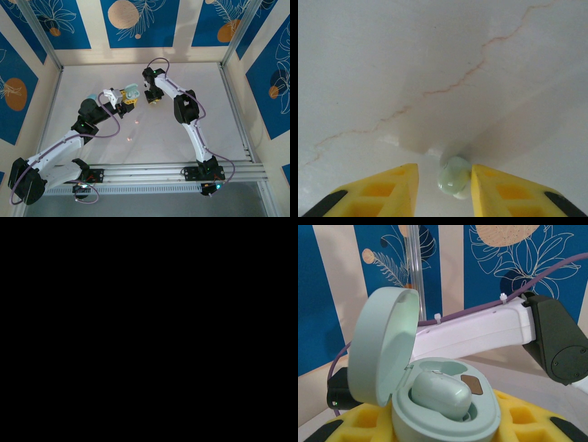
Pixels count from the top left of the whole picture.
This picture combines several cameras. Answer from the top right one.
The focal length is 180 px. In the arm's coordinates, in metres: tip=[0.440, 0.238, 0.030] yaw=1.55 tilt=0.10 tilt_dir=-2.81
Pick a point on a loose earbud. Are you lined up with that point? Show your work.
Loose earbud: at (454, 178)
Where the gripper would land: (444, 172)
Error right in the image ≈ 0.005 m
Error up in the image ≈ -0.001 m
Image right, in the arm's axes = (cos(yaw), sin(yaw)) = (cos(1.55), sin(1.55)) = (0.021, 1.000)
Image up, in the arm's axes = (-sin(yaw), cos(yaw)) = (-1.000, 0.021)
Move = error right * image right + error up * image up = 0.005 * (0.021, 1.000) + (-0.001) * (-1.000, 0.021) = (0.001, 0.005) m
Goal = tip + move = (0.440, 0.238) + (0.001, 0.005) = (0.441, 0.243) m
Length of the move = sqrt(0.001^2 + 0.005^2) = 0.005 m
Lined up (within 0.02 m)? 0.005 < 0.02, so yes
